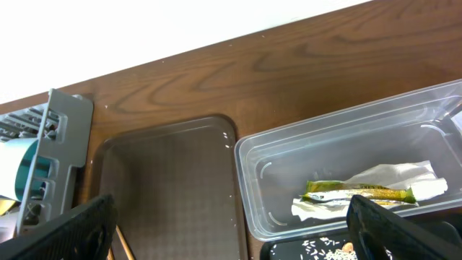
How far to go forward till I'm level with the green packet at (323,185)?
0.204 metres

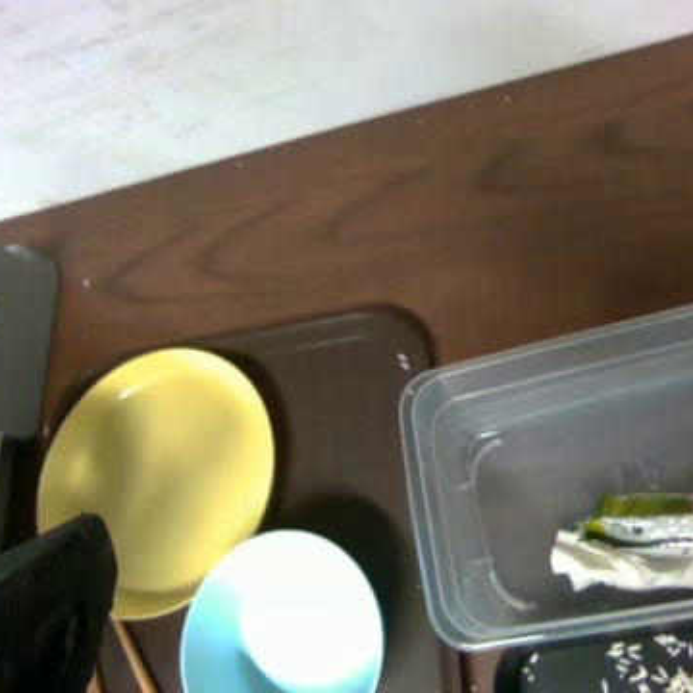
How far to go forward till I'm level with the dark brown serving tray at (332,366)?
0.330 metres

